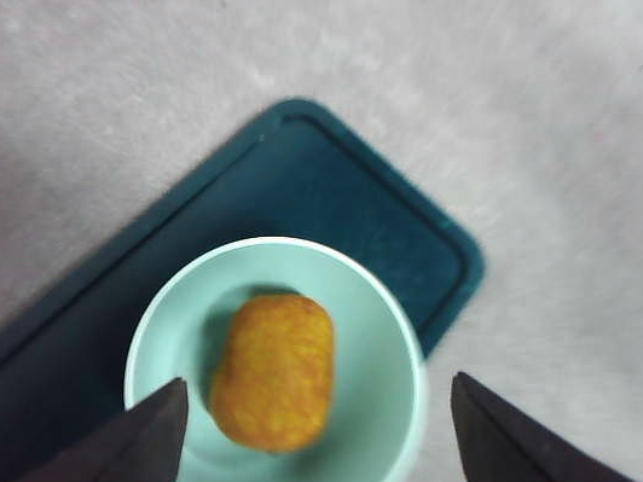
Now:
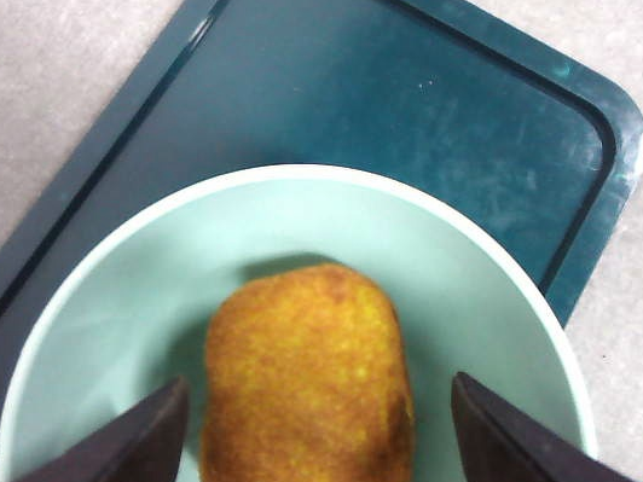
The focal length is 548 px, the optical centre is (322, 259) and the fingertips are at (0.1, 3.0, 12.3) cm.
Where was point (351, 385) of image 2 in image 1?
[308, 355]
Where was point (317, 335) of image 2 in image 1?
[295, 327]
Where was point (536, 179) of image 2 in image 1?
[421, 279]
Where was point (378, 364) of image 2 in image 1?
[323, 349]
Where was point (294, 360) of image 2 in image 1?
[281, 337]
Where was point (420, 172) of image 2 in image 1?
[359, 260]
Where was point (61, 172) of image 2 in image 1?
[146, 212]
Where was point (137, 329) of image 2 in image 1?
[190, 312]
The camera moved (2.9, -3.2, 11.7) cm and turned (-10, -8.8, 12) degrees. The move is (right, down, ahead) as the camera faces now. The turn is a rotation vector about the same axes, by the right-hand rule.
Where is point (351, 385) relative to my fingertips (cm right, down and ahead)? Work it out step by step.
Same point in image 1: (308, 355)
Lens distortion: small
Corrected for the turn = (308, 355) rotated by (10, 8.8, -12) degrees = (402, 251)
Disparity in y = 251 - 385 = -134 px
Pixels from centre = 251 - 259 = -8 px
Depth = (focal length * move down - pixels from centre * move ahead) / disparity = (548 * (-3.2) - (-8) * 11.7) / (-134) = (-1753.6 - (-93.6)) / (-134) = -1660 / (-134) = 12.4 cm
Right of the camera = (x - centre x) * depth / focal length = (351 - 322) * 12.4 / 548 = 0.7 cm
Down from the camera = (y - centre y) * depth / focal length = (385 - 259) * 12.4 / 548 = 2.9 cm
From the fingertips = (right, down, depth) - fingertips = (0.7, 2.9, 12.4) - (0.1, 3.0, 12.3) = (0.6, -0.1, 0.1) cm
Between the fingers? yes
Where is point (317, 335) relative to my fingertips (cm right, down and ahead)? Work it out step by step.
Same point in image 1: (295, 327)
Lens distortion: small
Corrected for the turn = (295, 327) rotated by (10, 8.8, -12) degrees = (384, 227)
Disparity in y = 227 - 335 = -108 px
Pixels from centre = 227 - 259 = -32 px
Depth = (focal length * move down - pixels from centre * move ahead) / disparity = (548 * (-3.2) - (-32) * 11.7) / (-108) = (-1753.6 - (-374.4)) / (-108) = -1379.2 / (-108) = 12.8 cm
Right of the camera = (x - centre x) * depth / focal length = (317 - 322) * 12.8 / 548 = -0.1 cm
Down from the camera = (y - centre y) * depth / focal length = (335 - 259) * 12.8 / 548 = 1.8 cm
From the fingertips = (right, down, depth) - fingertips = (-0.1, 1.8, 12.8) - (0.1, 3.0, 12.3) = (-0.2, -1.2, 0.5) cm
Between the fingers? maybe
